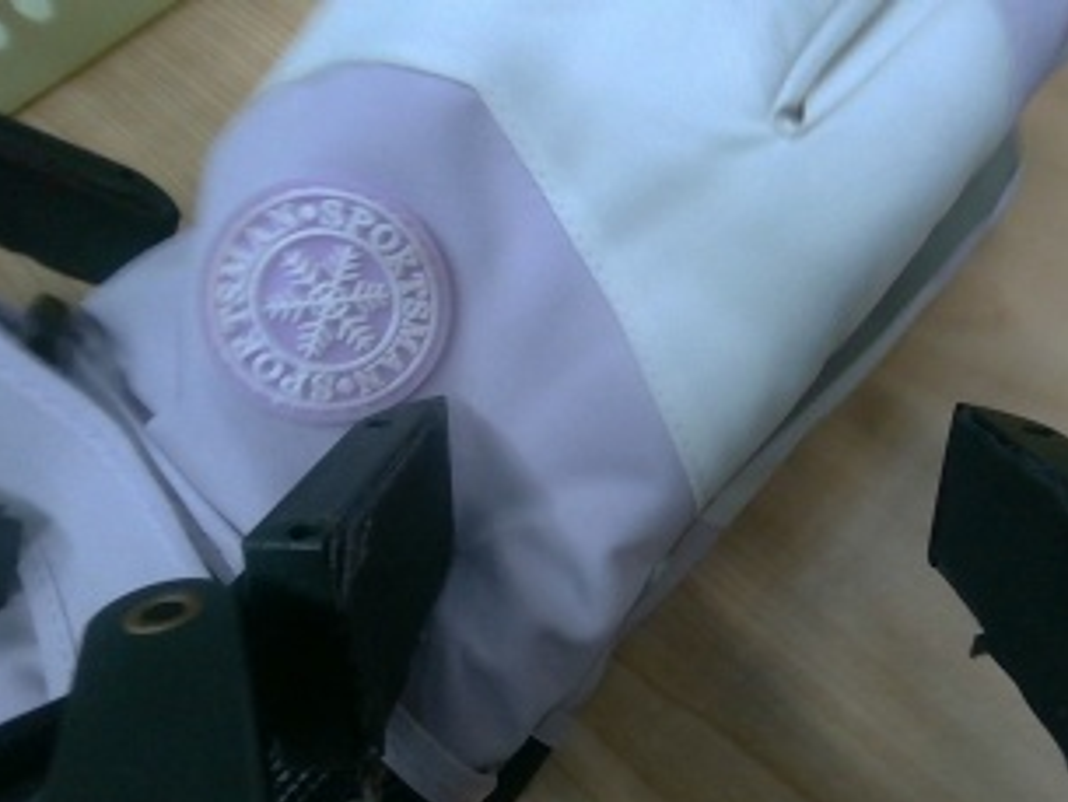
Were this image turned on its side clockwise, would the glove at (579, 211) be shown below or above the round snowflake badge at (330, 306)? Answer: below
Assuming x increases rightward, does the round snowflake badge at (330, 306) have a larger x-coordinate than the image's centre pixel? Answer: no
